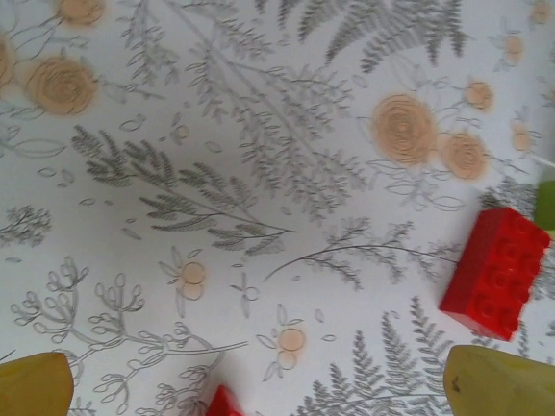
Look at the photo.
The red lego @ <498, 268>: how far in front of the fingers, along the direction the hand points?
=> About 9.4 centimeters, forward only.
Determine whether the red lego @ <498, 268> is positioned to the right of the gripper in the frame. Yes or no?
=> Yes.
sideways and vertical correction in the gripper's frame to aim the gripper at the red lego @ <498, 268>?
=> It's 12.5 centimeters to the right and 2.9 centimeters down in the gripper's frame.
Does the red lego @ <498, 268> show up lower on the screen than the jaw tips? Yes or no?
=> No.
